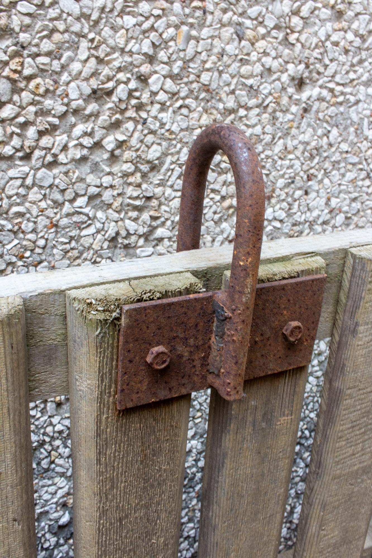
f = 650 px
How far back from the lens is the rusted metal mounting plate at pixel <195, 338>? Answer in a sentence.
Along the camera's viewing axis, the rusted metal mounting plate at pixel <195, 338> is 0.453 meters out.

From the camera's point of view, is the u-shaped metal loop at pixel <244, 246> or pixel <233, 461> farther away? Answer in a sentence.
Between the u-shaped metal loop at pixel <244, 246> and pixel <233, 461>, the one that lies farther from the camera is pixel <233, 461>.

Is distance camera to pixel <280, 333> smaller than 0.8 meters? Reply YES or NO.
YES

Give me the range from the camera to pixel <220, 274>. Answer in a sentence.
In this image, the depth of pixel <220, 274> is roughly 0.483 meters.

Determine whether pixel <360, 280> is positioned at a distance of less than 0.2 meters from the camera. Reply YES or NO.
NO

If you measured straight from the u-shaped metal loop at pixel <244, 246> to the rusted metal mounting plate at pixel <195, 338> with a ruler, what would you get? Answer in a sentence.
The u-shaped metal loop at pixel <244, 246> and the rusted metal mounting plate at pixel <195, 338> sit about 0.078 meters from each other.

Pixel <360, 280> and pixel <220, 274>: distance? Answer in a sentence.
The distance of pixel <360, 280> from pixel <220, 274> is about 0.135 meters.

